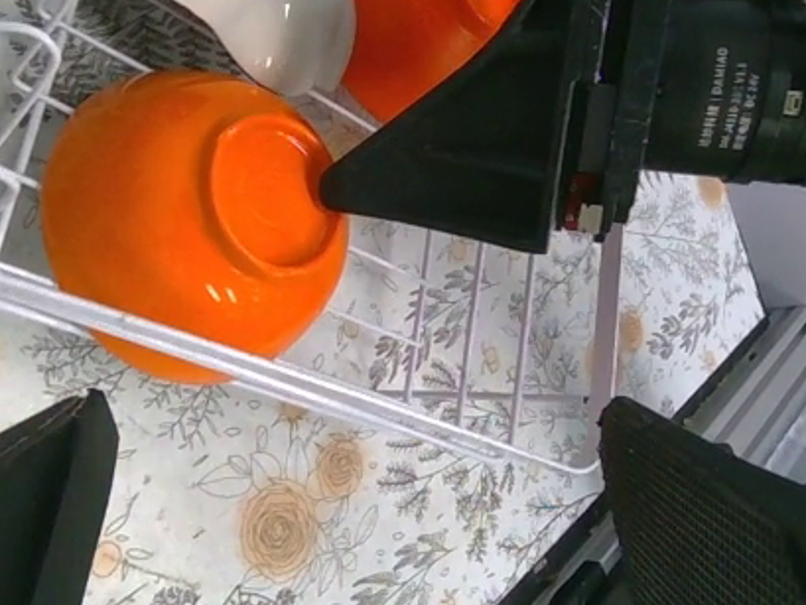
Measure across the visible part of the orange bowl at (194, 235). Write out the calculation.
Actual size ≈ 10.2 cm
Opposite edges: (53, 152), (345, 250)
Apparent size = sqrt((345 - 53)^2 + (250 - 152)^2) = 308 px
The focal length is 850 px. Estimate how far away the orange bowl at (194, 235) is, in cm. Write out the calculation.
Depth = focal length * actual size / apparent size = 850 * 10.2 / 308 = 28.1 cm
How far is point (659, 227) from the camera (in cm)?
59.9
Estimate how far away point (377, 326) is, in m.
0.412
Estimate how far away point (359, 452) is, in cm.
39.5
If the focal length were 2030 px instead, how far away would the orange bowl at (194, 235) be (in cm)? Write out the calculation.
Depth = focal length * actual size / apparent size = 2030 * 10.2 / 308 = 67.2 cm
